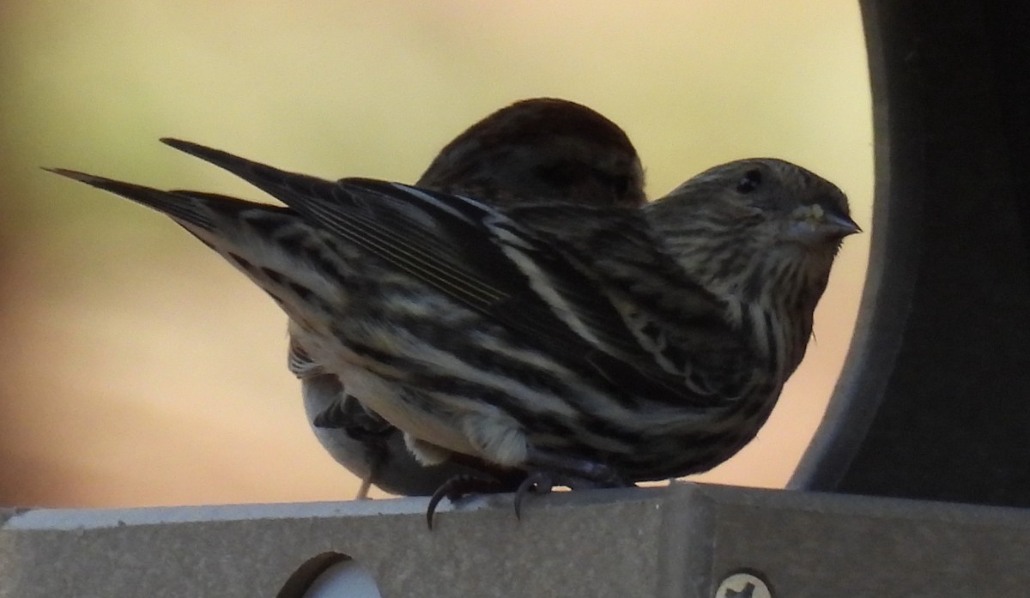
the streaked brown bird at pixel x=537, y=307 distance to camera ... 35.3 cm
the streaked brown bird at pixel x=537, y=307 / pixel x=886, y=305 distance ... 6.7 cm
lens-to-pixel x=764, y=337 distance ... 37.3 cm
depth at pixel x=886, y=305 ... 39.0 cm
